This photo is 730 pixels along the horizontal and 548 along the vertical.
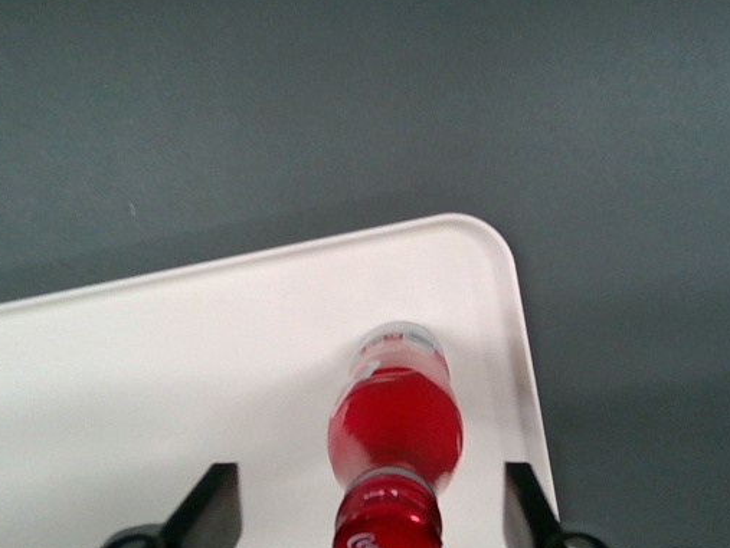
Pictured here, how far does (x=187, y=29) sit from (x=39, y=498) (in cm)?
27.8

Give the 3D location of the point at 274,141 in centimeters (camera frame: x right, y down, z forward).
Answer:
(-4.8, -7.1, 30.4)

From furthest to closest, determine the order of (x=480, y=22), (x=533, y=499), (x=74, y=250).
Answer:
(x=74, y=250) > (x=480, y=22) > (x=533, y=499)

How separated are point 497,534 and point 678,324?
0.160m

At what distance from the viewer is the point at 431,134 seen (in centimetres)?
29.9

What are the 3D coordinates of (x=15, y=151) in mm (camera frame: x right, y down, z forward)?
(-188, -66, 312)

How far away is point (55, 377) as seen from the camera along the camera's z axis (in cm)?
32.0

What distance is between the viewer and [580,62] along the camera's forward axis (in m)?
0.292

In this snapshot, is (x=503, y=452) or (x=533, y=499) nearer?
(x=533, y=499)

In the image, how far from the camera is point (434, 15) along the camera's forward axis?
0.294 meters

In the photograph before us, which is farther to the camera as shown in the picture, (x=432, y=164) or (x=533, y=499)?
(x=432, y=164)

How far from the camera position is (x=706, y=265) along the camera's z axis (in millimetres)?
297

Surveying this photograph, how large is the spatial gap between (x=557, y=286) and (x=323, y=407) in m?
0.148

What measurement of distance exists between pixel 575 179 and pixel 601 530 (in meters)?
0.205

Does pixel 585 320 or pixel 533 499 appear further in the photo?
pixel 585 320

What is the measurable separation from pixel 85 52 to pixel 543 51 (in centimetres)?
24.3

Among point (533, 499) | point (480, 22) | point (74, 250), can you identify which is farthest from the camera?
point (74, 250)

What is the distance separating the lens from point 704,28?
0.287 m

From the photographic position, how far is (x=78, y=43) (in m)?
0.305

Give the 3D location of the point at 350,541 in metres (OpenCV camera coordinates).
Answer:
(-0.004, 0.069, 0.141)

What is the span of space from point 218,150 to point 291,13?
82 mm

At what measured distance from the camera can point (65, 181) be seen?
31.1 cm

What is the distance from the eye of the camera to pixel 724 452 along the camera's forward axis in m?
0.305
